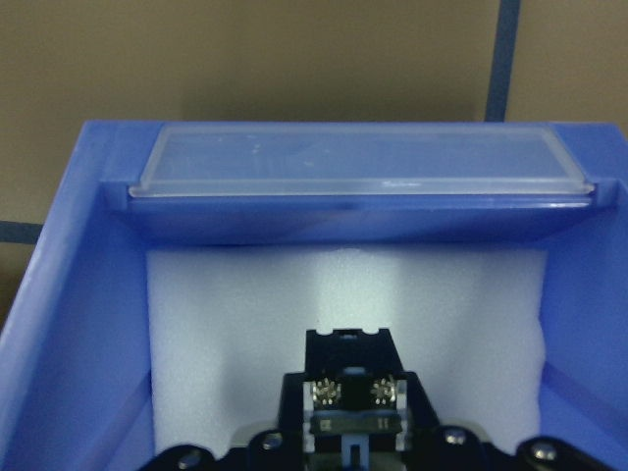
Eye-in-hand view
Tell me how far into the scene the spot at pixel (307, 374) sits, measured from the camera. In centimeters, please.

13.9 cm

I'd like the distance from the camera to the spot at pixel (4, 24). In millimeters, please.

217 mm

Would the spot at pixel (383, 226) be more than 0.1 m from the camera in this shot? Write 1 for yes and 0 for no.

1

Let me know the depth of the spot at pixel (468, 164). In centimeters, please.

17.8 cm

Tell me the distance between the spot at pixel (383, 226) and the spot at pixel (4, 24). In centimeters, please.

20.6 cm

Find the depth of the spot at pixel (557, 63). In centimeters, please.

23.4 cm

